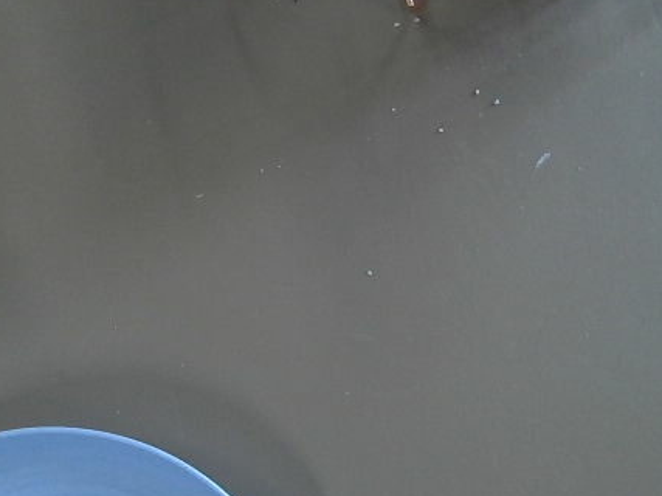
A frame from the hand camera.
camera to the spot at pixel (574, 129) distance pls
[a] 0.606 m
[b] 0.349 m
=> [b] 0.349 m
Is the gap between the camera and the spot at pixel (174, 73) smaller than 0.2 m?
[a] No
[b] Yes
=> [a] No
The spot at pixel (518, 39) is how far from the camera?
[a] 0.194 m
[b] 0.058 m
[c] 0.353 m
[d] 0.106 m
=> [c] 0.353 m
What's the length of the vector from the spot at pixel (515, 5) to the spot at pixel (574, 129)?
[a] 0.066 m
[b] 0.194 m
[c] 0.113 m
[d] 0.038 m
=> [a] 0.066 m
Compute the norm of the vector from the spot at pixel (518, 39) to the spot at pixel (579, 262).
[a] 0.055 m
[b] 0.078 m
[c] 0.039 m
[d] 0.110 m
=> [d] 0.110 m
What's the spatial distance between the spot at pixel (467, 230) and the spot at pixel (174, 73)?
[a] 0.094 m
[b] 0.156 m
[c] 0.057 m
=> [b] 0.156 m
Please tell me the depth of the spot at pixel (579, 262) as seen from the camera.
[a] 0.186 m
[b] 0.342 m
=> [b] 0.342 m
